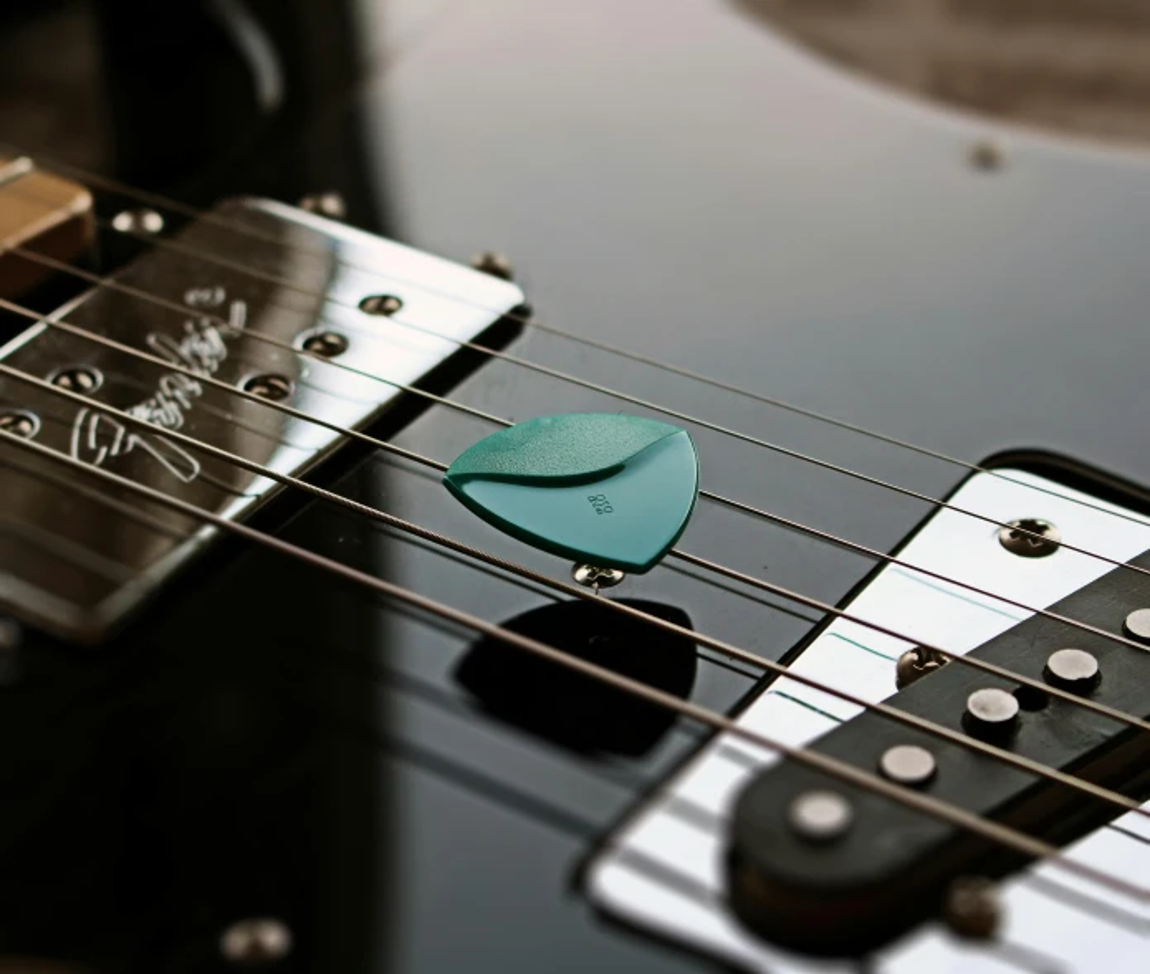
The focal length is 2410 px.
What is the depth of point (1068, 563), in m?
0.274
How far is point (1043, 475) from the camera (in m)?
0.291
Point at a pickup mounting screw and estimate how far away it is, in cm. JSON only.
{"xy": [255, 943], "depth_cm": 22.4}
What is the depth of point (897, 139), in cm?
36.0
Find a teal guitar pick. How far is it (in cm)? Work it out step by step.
Location: (583, 487)
Opposite edges: (444, 477), (695, 496)
Span in the image = √((695 - 444)² + (496 - 477)²) = 252 px
Actual span ≈ 2.8 cm
Depth = focal length × actual span / span in the image = 2410 × 2.8 / 252 = 26.8 cm
